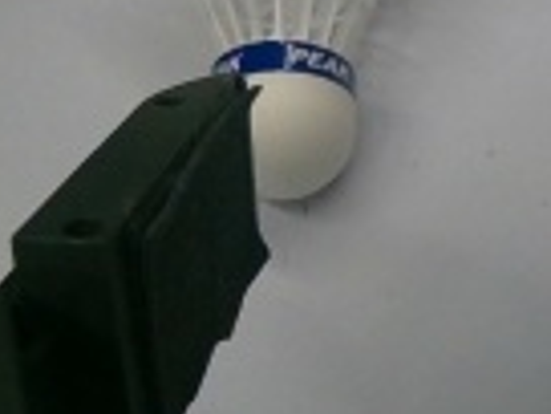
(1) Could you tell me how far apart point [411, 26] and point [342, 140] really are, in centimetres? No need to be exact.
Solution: Approximately 4cm.
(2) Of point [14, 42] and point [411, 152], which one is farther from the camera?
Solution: Point [14, 42] sits farther back.
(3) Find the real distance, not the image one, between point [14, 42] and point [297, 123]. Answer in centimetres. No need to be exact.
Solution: I'd say 10cm.
